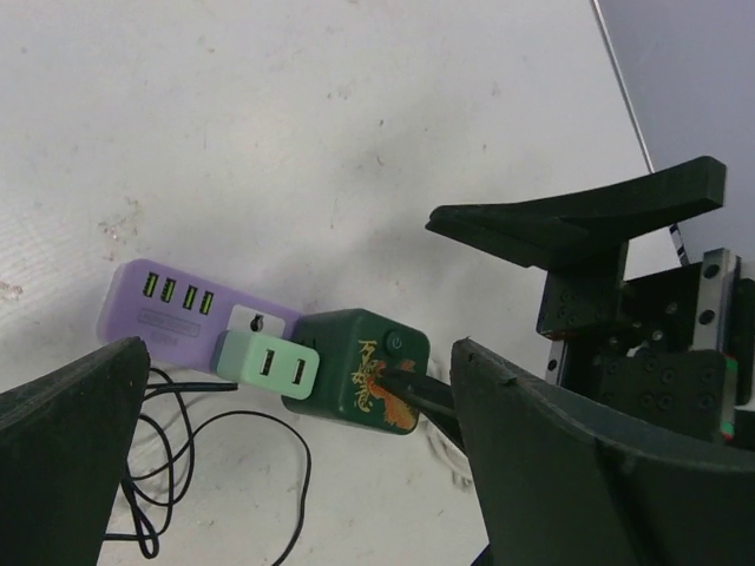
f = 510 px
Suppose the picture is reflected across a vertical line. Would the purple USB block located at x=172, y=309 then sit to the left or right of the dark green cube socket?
right
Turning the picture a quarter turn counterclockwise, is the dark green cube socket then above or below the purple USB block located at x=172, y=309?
above
